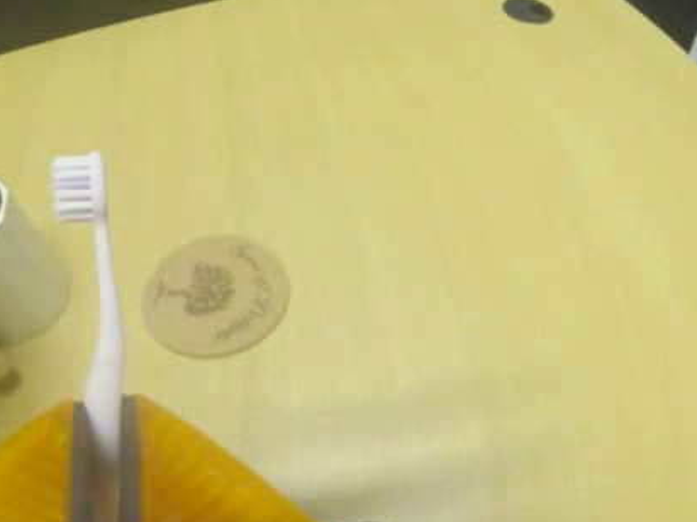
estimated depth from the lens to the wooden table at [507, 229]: 313 millimeters
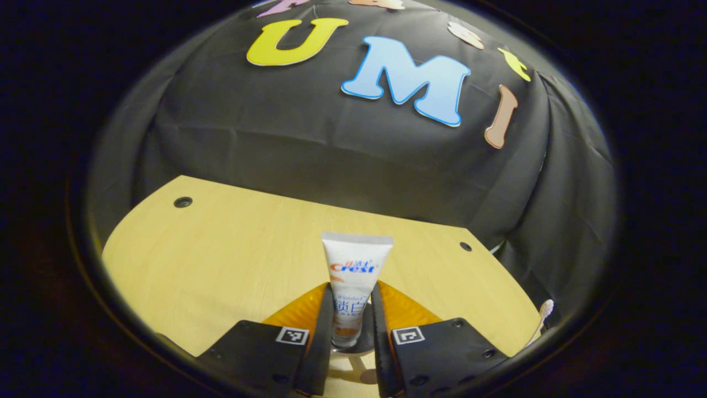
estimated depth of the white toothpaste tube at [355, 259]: 97 millimeters
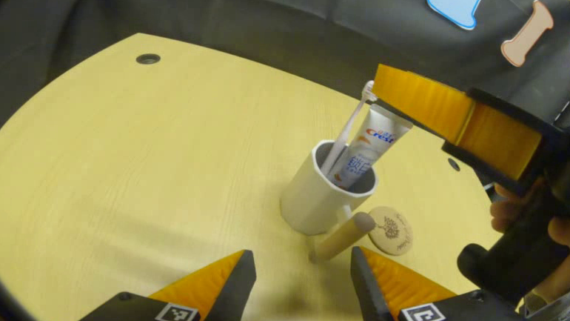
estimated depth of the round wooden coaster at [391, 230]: 344 millimeters
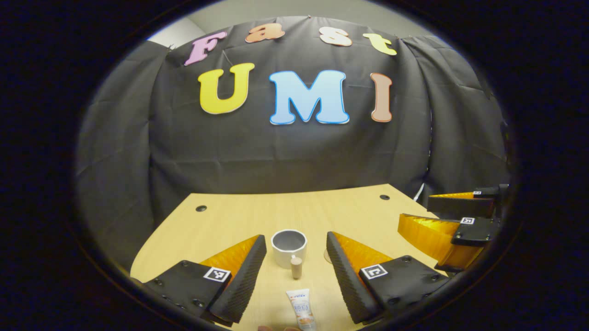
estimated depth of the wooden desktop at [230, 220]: 518 millimeters
